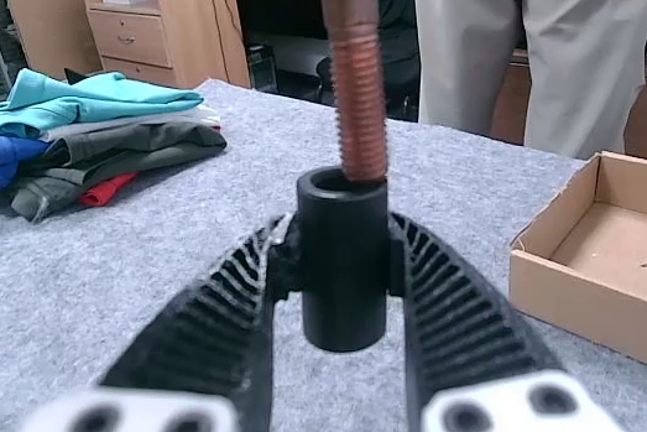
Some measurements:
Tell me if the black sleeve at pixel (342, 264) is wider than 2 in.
no
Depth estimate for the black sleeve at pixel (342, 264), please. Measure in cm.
11.5 cm
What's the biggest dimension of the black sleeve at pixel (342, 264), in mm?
39 mm
